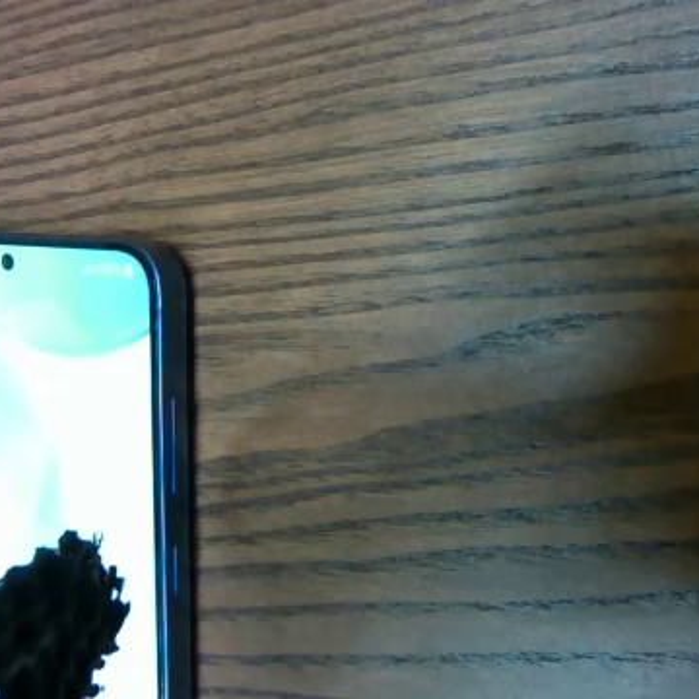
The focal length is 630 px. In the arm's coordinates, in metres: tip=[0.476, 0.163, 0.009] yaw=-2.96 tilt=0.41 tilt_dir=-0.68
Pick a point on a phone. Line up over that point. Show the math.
Phone: pixel (39, 321)
Spot straight below the gripper: (462, 532)
Error right in the image: about -0.085 m
Error up in the image: about 0.035 m
Image right, in the arm's axes = (cos(yaw), sin(yaw)) = (cos(-2.96), sin(-2.96)) = (-0.984, -0.181)
Image up, in the arm's axes = (-sin(yaw), cos(yaw)) = (0.181, -0.984)
Move = error right * image right + error up * image up = -0.085 * (-0.984, -0.181) + 0.035 * (0.181, -0.984) = (0.090, -0.019) m
Goal = tip + move = (0.476, 0.163) + (0.090, -0.019) = (0.566, 0.144) m
Distance to move = sqrt(0.090^2 + (-0.019)^2) = 0.092 m
Lined up before moving (within 0.02 m)? 0.092 >= 0.02, so no
